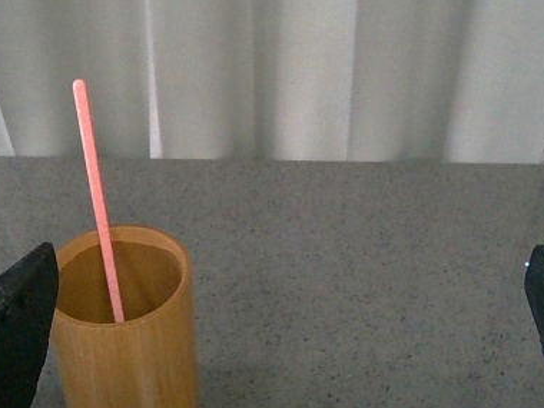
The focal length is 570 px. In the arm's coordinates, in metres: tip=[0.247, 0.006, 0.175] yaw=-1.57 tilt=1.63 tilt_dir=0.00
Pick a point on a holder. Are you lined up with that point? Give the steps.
Holder: pixel (126, 375)
Spot straight below the gripper: below the picture
Error right in the picture ≈ -0.069 m
Error up in the picture ≈ 0.125 m
Picture right, in the arm's axes = (cos(yaw), sin(yaw)) = (cos(-1.57), sin(-1.57)) = (0.001, -1.000)
Picture up, in the arm's axes = (-sin(yaw), cos(yaw)) = (1.000, 0.001)
Move = error right × picture right + error up × picture up = -0.069 × (0.001, -1.000) + 0.125 × (1.000, 0.001) = (0.125, 0.069) m
New position = tip + move = (0.247, 0.006) + (0.125, 0.069) = (0.372, 0.075) m
Length of the move = √(0.125² + 0.069²) = 0.143 m
Lined up (within 0.02 m)? 0.143 ≥ 0.02, so no
